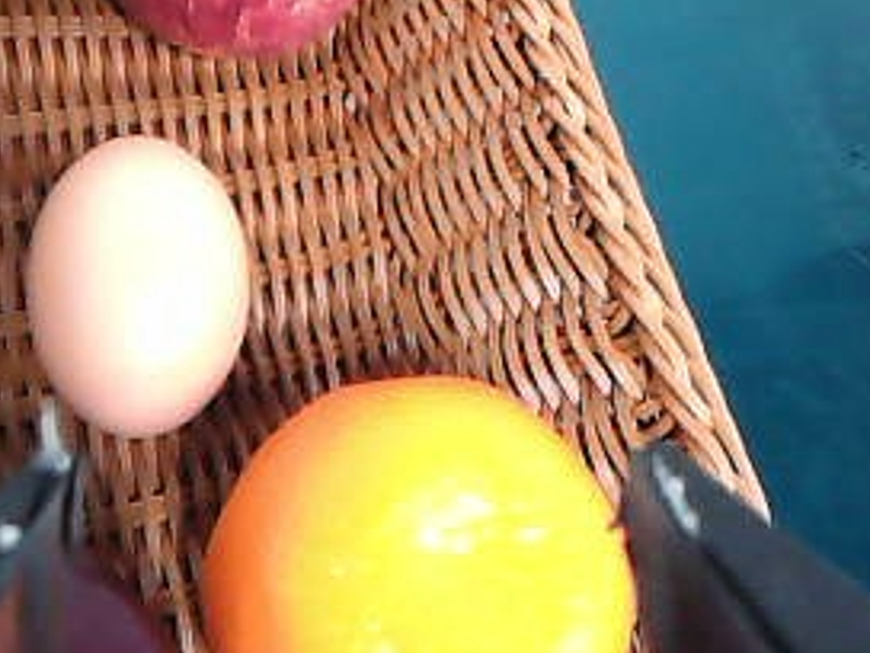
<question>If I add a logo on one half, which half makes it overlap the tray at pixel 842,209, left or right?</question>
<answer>right</answer>
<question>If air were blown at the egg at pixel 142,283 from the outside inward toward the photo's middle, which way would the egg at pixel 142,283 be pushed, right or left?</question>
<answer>right</answer>
